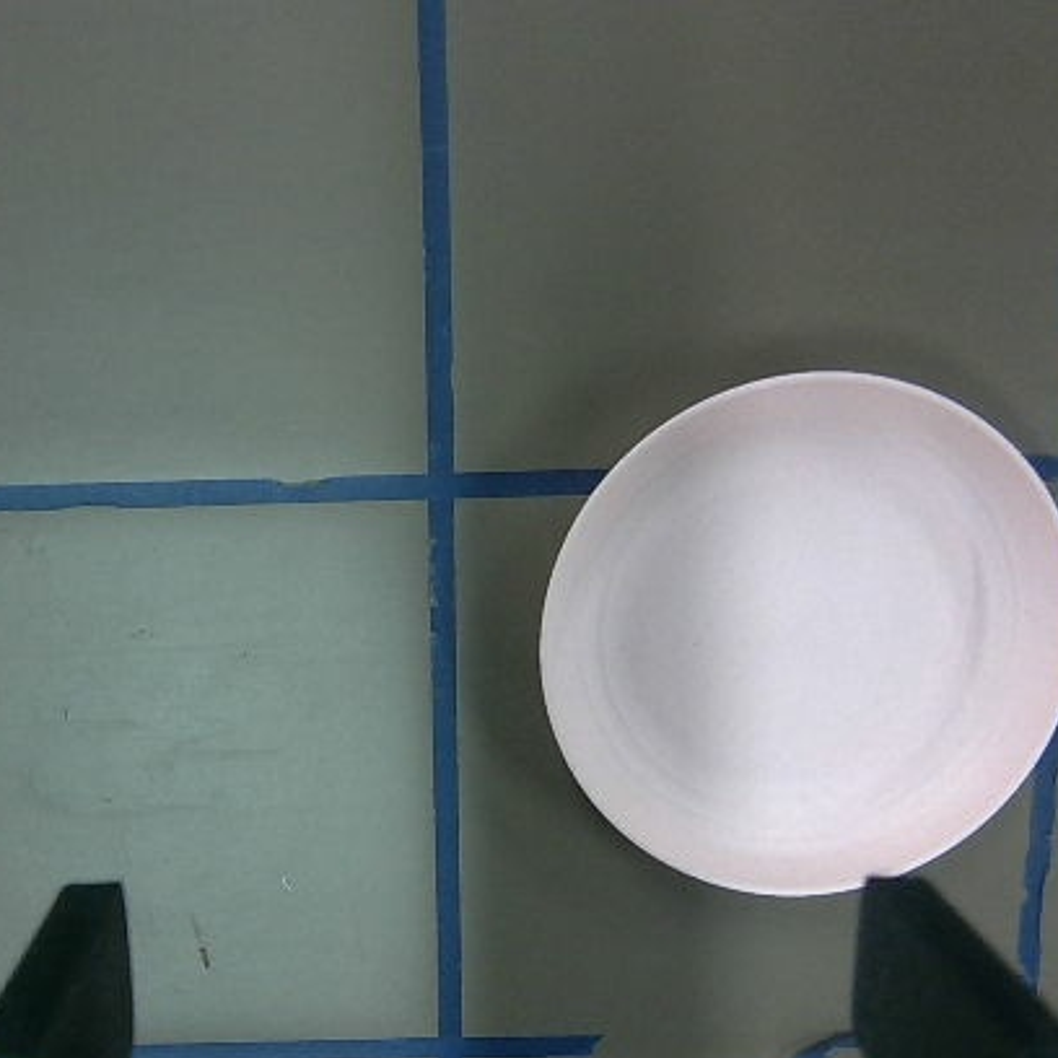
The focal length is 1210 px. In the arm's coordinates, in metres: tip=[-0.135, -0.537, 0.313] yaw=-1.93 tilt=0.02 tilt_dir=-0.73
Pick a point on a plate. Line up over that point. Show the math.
Plate: at (810, 610)
Where the gripper would land: (445, 564)
Gap right in the picture ≈ 0.140 m
Gap up in the picture ≈ -0.020 m
Picture right, in the arm's axes = (cos(yaw), sin(yaw)) = (cos(-1.93), sin(-1.93)) = (-0.352, -0.936)
Picture up, in the arm's axes = (-sin(yaw), cos(yaw)) = (0.936, -0.352)
Move = gap right * picture right + gap up * picture up = 0.140 * (-0.352, -0.936) + (-0.020) * (0.936, -0.352) = (-0.068, -0.124) m
Target = tip + move = (-0.135, -0.537) + (-0.068, -0.124) = (-0.203, -0.661) m
Length of the move = sqrt((-0.068)^2 + (-0.124)^2) = 0.141 m
Lined up already (within 0.02 m)? 0.141 >= 0.02, so no
